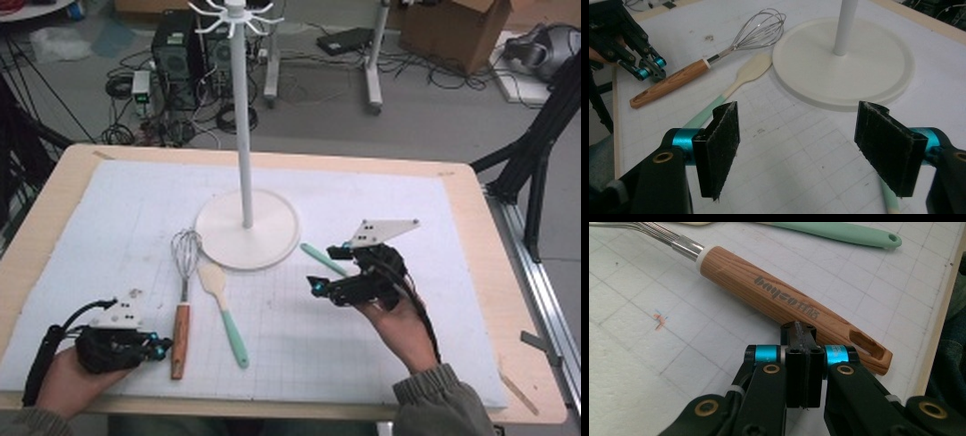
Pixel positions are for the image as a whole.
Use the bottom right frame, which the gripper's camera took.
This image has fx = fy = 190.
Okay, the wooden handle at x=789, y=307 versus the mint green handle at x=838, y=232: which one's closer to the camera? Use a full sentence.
Of the two, the wooden handle at x=789, y=307 and the mint green handle at x=838, y=232, the one nearest the camera is the wooden handle.
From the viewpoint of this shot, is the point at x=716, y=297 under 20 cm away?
yes
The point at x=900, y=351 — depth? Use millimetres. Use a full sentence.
The camera is separated from the point at x=900, y=351 by 121 mm.
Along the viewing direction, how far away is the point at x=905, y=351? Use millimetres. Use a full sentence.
Measured from the camera, the point at x=905, y=351 is 121 mm away.
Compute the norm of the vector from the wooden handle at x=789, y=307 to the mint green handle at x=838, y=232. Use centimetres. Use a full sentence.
In the real scene, the wooden handle at x=789, y=307 and the mint green handle at x=838, y=232 are separated by 9.5 cm, point to point.
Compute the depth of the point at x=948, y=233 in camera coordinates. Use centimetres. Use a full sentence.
The distance from the camera to the point at x=948, y=233 is 17.6 cm.
